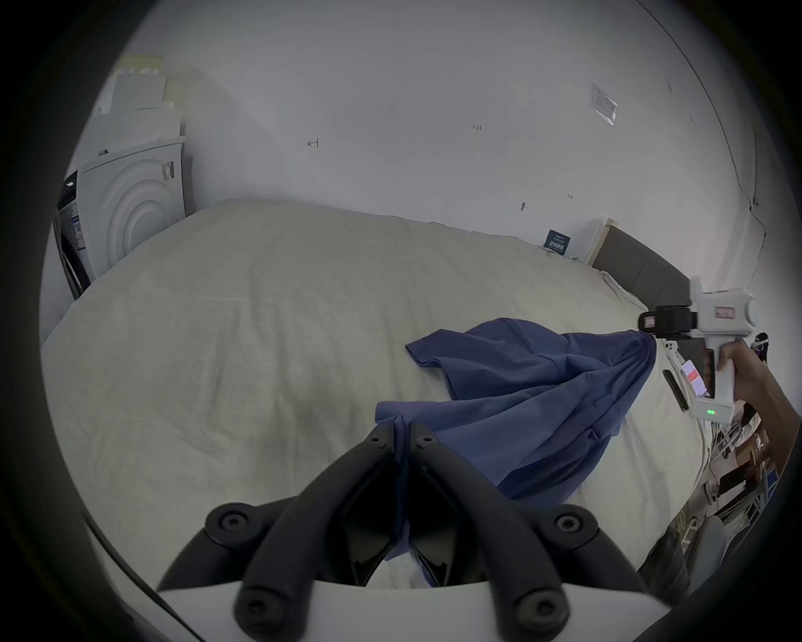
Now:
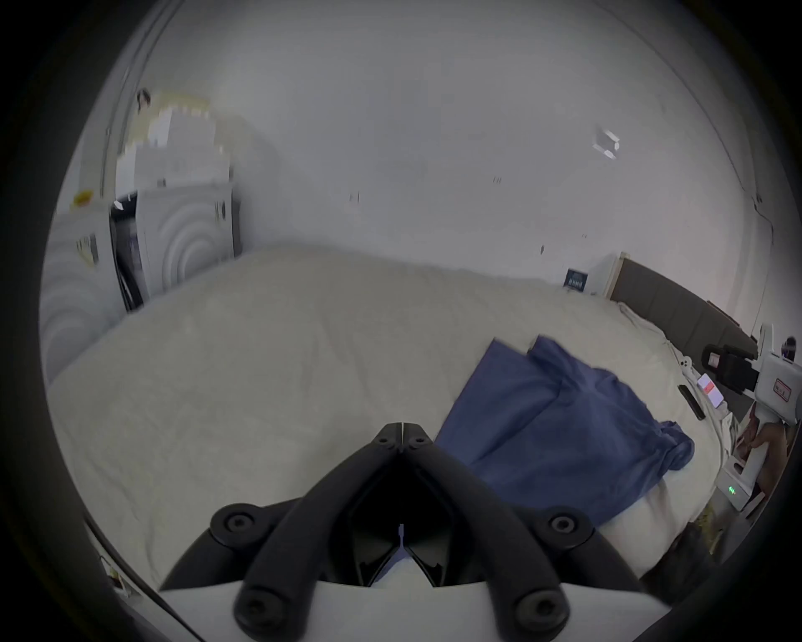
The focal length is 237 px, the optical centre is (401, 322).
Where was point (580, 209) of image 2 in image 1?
[568, 169]
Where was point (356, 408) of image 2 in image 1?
[267, 405]
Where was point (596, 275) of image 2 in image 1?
[579, 239]
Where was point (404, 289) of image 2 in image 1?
[358, 244]
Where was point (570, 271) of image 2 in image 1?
[552, 232]
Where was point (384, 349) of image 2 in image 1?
[316, 320]
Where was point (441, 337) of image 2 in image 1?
[392, 303]
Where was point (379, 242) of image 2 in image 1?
[341, 192]
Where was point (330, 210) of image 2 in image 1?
[286, 159]
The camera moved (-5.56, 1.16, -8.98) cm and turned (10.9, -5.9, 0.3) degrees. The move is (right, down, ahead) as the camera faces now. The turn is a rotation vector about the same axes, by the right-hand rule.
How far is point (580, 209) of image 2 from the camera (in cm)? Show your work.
In image 1: (568, 169)
Lens distortion: too large to triangulate
Depth by eye ~ 95.4 cm
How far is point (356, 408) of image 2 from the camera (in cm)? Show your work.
In image 1: (267, 405)
Lens distortion: too large to triangulate
Depth by eye ~ 29.1 cm
